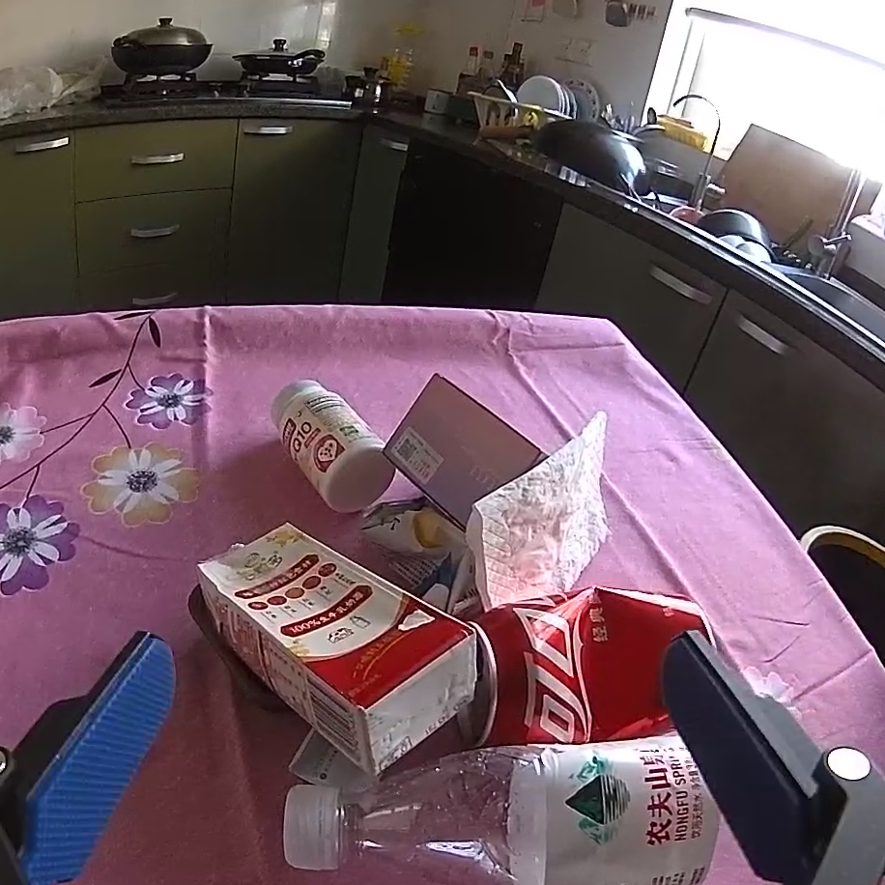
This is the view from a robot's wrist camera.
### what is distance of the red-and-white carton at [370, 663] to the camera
In this image, the depth of the red-and-white carton at [370, 663] is roughly 185 millimeters.

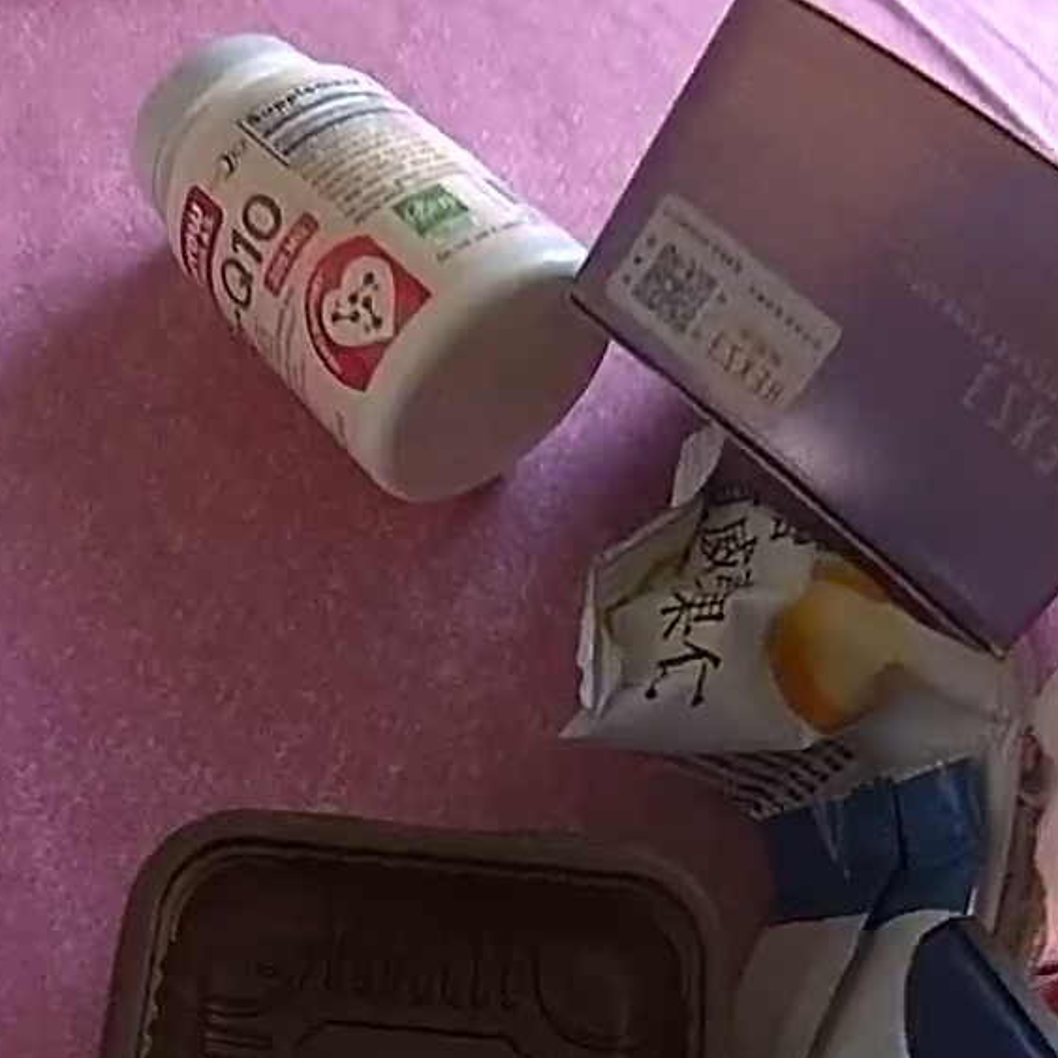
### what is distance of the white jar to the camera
In this image, the depth of the white jar is roughly 150 millimeters.

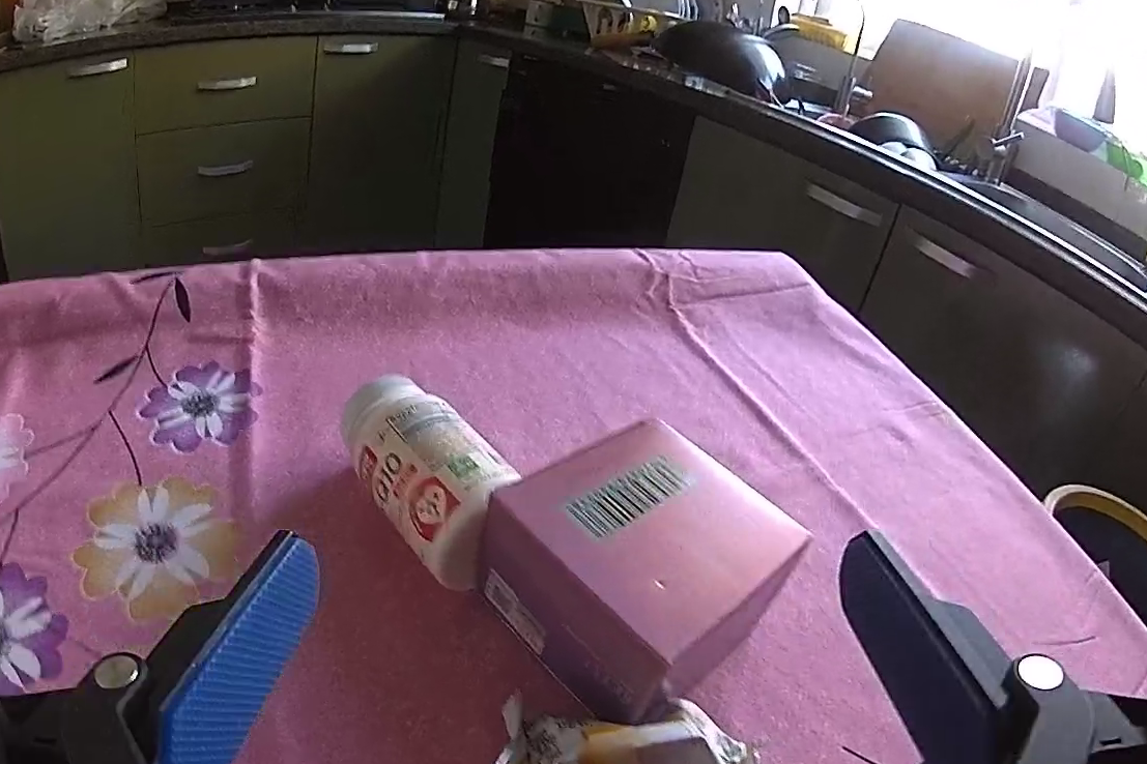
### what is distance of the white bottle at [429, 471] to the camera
In this image, the depth of the white bottle at [429, 471] is roughly 206 millimeters.

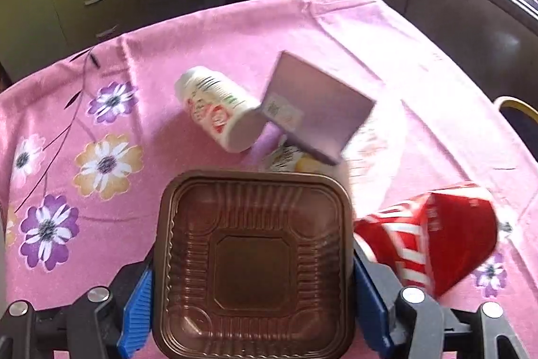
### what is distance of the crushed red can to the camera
In this image, the depth of the crushed red can is roughly 152 millimeters.

